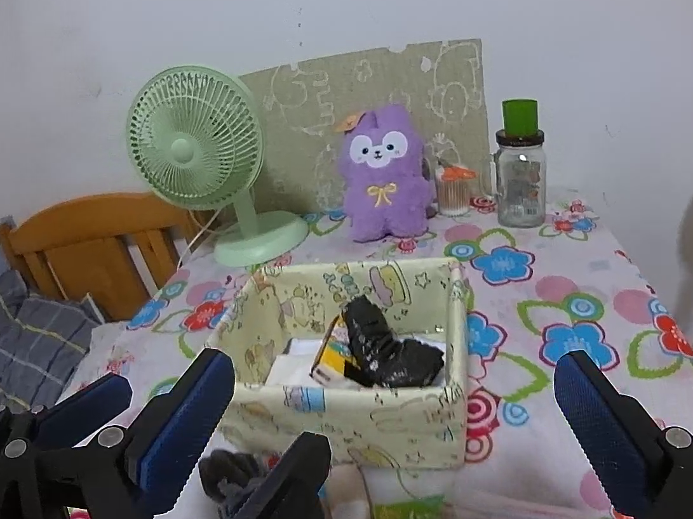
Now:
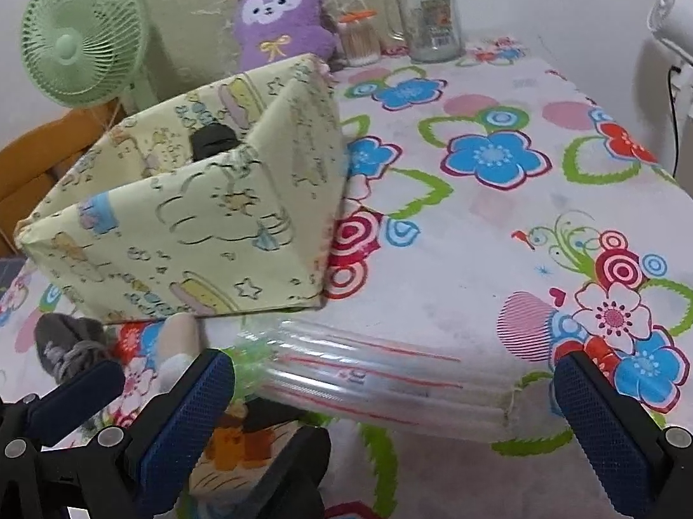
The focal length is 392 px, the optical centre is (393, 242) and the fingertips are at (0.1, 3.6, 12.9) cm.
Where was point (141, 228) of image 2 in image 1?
[347, 418]
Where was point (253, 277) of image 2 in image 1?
[423, 452]
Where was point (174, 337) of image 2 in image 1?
[347, 485]
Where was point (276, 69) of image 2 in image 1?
[423, 263]
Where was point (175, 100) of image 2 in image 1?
[325, 267]
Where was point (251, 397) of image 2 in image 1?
out of view
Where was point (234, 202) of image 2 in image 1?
[437, 416]
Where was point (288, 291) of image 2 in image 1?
[445, 461]
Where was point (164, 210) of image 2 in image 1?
[378, 414]
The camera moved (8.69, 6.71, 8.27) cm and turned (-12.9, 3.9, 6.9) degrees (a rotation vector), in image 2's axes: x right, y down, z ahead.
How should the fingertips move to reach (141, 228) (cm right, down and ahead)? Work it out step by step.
Same point in image 1: (347, 418)
Lens distortion: too large to triangulate
Depth ≈ 16.1 cm
Right of the camera ≈ -12.1 cm
Down from the camera ≈ -0.7 cm
From the fingertips = (right, down, depth) − fingertips = (-12.1, -0.7, 16.1) − (0.1, 3.6, 12.9) = (-12.2, -4.3, 3.2) cm
Would closing now pinch that exact spot? no
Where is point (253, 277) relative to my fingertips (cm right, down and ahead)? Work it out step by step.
Same point in image 1: (423, 452)
Lens distortion: too large to triangulate
Depth ≈ 18.6 cm
Right of the camera ≈ -7.0 cm
Down from the camera ≈ 1.7 cm
From the fingertips = (right, down, depth) − fingertips = (-7.0, 1.7, 18.6) − (0.1, 3.6, 12.9) = (-7.1, -1.9, 5.7) cm
Would closing now pinch that exact spot? no
